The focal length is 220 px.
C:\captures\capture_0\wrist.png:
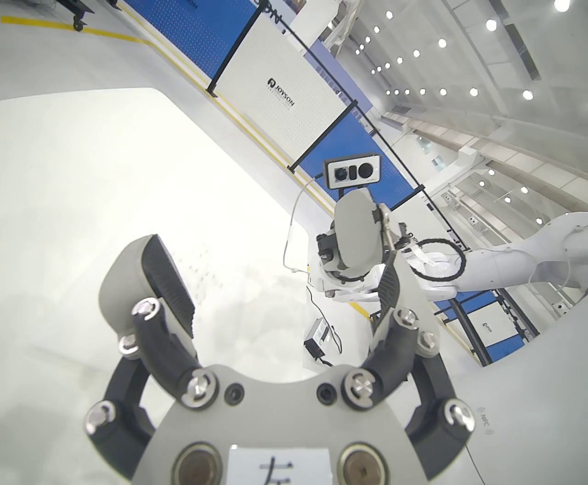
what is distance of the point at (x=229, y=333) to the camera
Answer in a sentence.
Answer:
Seen from the camera, the point at (x=229, y=333) lies at a depth of 1.0 feet.
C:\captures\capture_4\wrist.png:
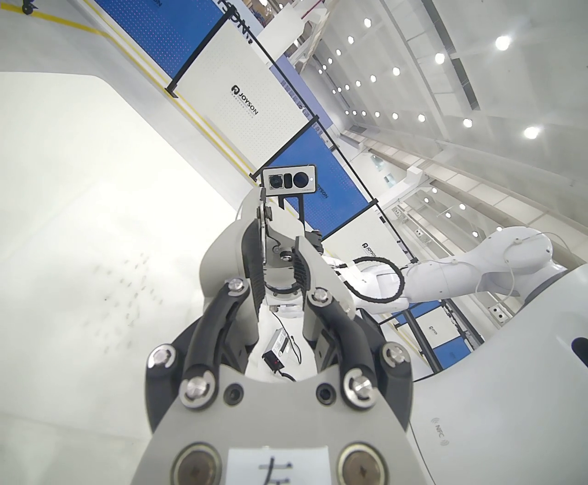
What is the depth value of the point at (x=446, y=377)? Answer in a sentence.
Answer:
Looking through the camera, the point at (x=446, y=377) is about 1.3 feet away.
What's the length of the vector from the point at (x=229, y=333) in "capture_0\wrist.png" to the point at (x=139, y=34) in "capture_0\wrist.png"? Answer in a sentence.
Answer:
The point at (x=139, y=34) in "capture_0\wrist.png" lies at a distance from the point at (x=229, y=333) in "capture_0\wrist.png" of about 11.4 feet.
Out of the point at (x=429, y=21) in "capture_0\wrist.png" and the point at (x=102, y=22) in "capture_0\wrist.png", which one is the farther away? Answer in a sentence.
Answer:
From the camera's viewpoint, the farther of the point at (x=429, y=21) in "capture_0\wrist.png" and the point at (x=102, y=22) in "capture_0\wrist.png" is the point at (x=429, y=21) in "capture_0\wrist.png".
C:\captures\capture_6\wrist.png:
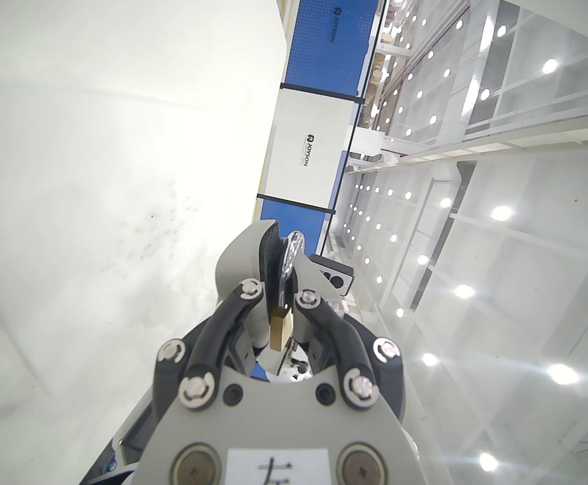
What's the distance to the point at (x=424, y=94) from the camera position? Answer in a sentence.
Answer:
Seen from the camera, the point at (x=424, y=94) lies at a depth of 30.2 feet.
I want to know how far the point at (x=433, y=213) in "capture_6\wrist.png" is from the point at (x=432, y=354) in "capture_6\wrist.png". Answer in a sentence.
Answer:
The straight-line distance between the point at (x=433, y=213) in "capture_6\wrist.png" and the point at (x=432, y=354) in "capture_6\wrist.png" is 17.7 feet.
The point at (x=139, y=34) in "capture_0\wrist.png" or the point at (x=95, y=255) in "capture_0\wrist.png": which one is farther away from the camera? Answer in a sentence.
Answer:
Checking the point at (x=139, y=34) in "capture_0\wrist.png" against the point at (x=95, y=255) in "capture_0\wrist.png", the farther from the camera turns out to be the point at (x=139, y=34) in "capture_0\wrist.png".
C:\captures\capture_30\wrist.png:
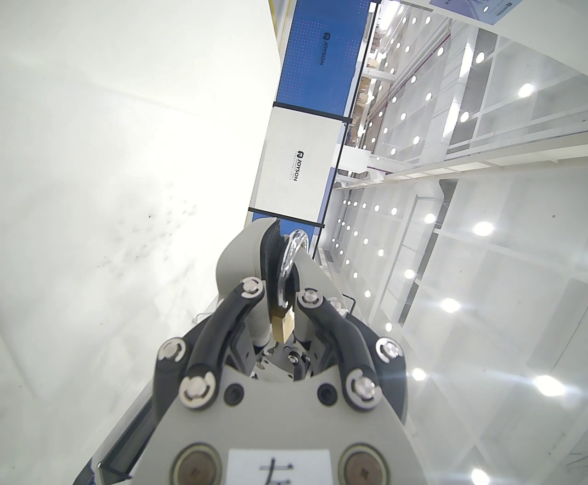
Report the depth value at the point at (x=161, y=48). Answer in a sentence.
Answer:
The estimated depth of the point at (x=161, y=48) from the camera is 0.5 feet.
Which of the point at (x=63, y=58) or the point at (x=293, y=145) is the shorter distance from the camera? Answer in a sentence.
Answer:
In the comparison between the point at (x=63, y=58) and the point at (x=293, y=145), the closer to the camera is the point at (x=63, y=58).
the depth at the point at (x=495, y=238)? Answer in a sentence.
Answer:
Measured from the camera, the point at (x=495, y=238) is 19.1 feet away.
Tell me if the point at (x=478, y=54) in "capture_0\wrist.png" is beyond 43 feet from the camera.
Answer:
No
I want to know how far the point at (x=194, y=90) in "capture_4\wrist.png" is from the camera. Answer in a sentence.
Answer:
From the look of it, the point at (x=194, y=90) in "capture_4\wrist.png" is 8.1 feet from the camera.
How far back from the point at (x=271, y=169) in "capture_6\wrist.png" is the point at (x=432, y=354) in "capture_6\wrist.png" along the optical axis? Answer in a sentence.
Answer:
The distance from the camera to the point at (x=432, y=354) in "capture_6\wrist.png" exceeds that to the point at (x=271, y=169) in "capture_6\wrist.png" by 14.0 feet.
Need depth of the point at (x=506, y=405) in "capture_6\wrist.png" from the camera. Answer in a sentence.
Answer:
The z-distance from the camera to the point at (x=506, y=405) in "capture_6\wrist.png" is 15.5 feet.
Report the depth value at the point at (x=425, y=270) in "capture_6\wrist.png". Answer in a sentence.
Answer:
The distance between the lens and the point at (x=425, y=270) in "capture_6\wrist.png" is 29.2 feet.
